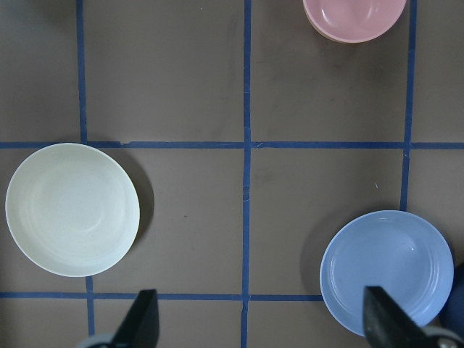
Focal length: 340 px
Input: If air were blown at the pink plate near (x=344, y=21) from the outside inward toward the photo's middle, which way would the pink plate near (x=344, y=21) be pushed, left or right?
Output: left
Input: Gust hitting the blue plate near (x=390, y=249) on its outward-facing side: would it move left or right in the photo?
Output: left
